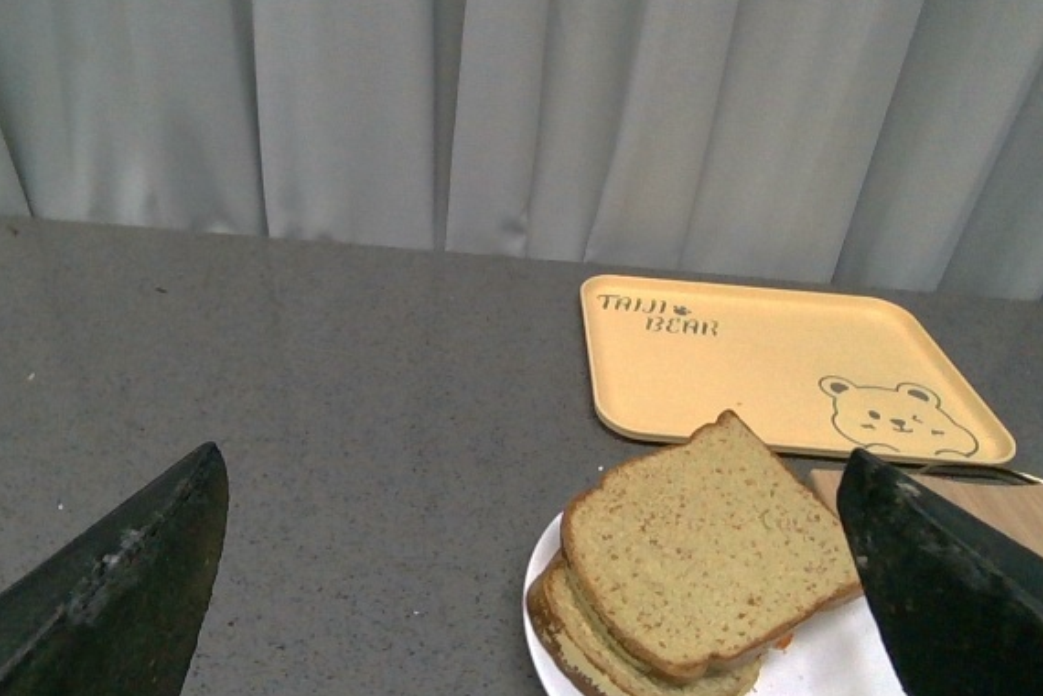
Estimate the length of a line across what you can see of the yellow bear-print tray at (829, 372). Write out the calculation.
Real size ≈ 31.6 cm
Opposite edges: (590, 355), (969, 385)
Apparent size = √((969 - 590)² + (385 - 355)²) = 380 px
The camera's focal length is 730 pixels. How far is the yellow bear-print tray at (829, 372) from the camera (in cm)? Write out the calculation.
Depth = focal length × real size / apparent size = 730 × 31.6 / 380 = 60.7 cm
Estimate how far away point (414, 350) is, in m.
0.611
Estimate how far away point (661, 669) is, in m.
0.322
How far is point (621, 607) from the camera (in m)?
0.339
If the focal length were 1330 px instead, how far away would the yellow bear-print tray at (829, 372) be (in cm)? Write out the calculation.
Depth = focal length × real size / apparent size = 1330 × 31.6 / 380 = 110.6 cm
